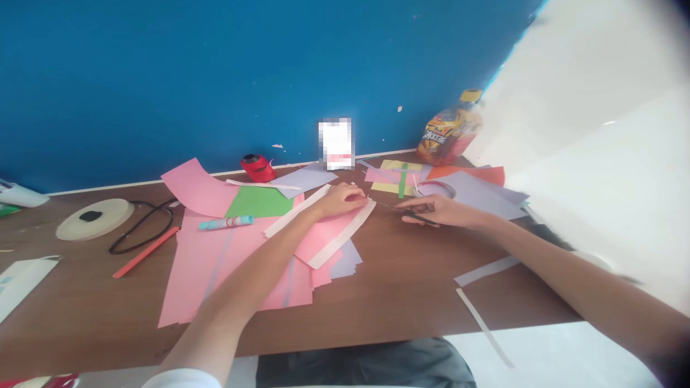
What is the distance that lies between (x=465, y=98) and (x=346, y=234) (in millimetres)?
407

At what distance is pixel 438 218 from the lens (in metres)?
0.30

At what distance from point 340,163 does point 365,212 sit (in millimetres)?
186

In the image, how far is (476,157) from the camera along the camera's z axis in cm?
46.5

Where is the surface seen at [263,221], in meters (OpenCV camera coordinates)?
(-0.180, 0.079, 0.368)

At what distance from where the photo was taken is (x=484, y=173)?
1.427ft

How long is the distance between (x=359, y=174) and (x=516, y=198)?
1.083ft

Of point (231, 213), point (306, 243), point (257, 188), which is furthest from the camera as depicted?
point (257, 188)

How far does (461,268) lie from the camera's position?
0.988ft

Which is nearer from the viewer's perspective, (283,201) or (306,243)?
(306,243)

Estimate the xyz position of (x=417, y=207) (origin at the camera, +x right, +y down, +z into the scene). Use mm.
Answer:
(143, 36, 363)

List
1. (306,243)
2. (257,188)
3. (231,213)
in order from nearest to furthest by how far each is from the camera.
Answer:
(306,243)
(231,213)
(257,188)

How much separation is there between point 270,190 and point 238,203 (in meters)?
0.09

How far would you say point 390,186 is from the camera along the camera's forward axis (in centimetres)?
44.0

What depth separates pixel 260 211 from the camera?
1.274 ft

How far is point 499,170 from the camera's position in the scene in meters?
0.42

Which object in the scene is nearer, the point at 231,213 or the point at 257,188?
the point at 231,213

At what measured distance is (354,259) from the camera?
0.31m

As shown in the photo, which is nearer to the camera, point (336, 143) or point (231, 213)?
point (231, 213)

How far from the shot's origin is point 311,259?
30.4cm

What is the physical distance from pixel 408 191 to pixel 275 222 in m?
0.32

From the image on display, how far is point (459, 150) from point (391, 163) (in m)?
0.15

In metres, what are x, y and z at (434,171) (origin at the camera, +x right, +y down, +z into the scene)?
(0.224, -0.075, 0.469)
